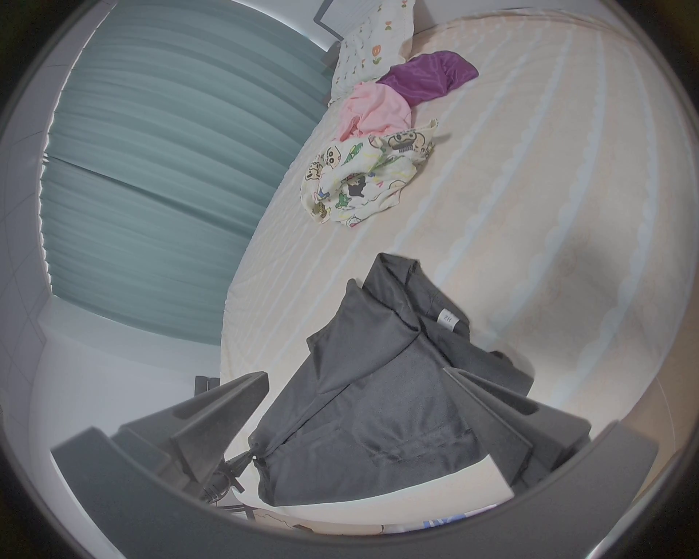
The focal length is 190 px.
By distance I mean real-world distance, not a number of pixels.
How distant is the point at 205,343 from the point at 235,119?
8.484ft

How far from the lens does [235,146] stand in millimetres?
1077

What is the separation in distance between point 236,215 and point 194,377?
197.1 cm

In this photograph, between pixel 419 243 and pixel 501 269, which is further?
pixel 419 243

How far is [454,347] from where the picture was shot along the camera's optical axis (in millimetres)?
146

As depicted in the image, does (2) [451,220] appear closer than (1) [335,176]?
Yes

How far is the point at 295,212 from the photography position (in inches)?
24.11

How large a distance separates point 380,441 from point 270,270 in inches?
23.74

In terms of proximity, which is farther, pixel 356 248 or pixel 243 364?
pixel 243 364

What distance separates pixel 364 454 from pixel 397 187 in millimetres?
356

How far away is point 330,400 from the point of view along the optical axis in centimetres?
23.8

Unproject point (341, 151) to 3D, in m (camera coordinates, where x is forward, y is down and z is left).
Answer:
(0.306, -0.234, 0.014)

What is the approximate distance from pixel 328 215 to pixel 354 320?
267 mm

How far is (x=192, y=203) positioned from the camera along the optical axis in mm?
1162

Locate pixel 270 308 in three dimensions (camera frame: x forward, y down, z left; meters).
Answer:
(0.524, 0.083, 0.230)

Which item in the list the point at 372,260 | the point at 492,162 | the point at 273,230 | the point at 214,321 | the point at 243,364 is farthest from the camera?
the point at 214,321

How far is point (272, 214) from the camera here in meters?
0.916

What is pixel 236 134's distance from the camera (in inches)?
40.27

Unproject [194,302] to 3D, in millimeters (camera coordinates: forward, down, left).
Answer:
(1699, 252, 1701)

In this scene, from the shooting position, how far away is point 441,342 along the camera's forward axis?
0.156m

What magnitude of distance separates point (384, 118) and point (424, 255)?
287mm

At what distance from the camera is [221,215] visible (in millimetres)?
1328

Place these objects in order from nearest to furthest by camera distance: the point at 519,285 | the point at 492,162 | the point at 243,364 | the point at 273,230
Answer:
1. the point at 519,285
2. the point at 492,162
3. the point at 243,364
4. the point at 273,230
